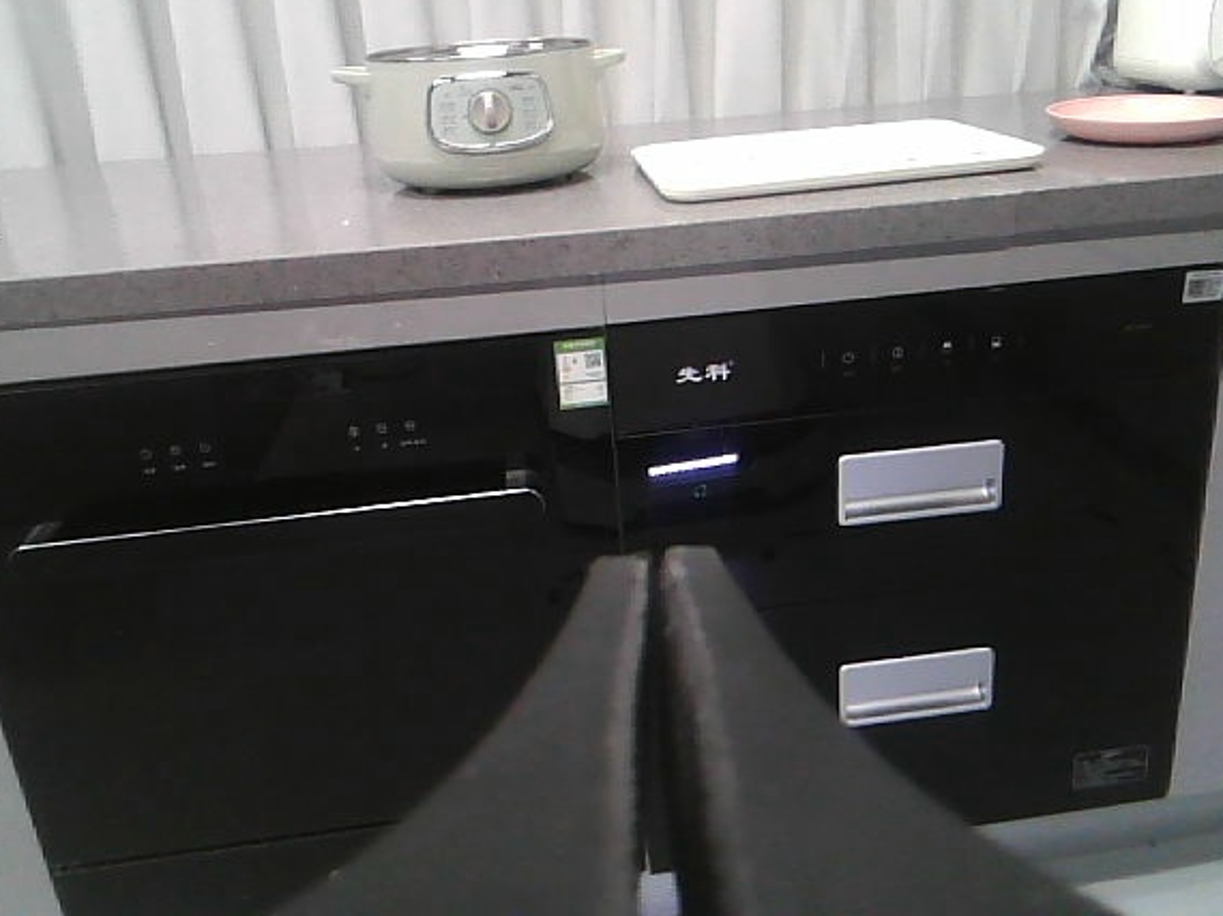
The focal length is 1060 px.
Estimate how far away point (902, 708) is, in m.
1.116
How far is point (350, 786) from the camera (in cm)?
105.3
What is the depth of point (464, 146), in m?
1.019
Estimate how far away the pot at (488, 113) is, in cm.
106.9
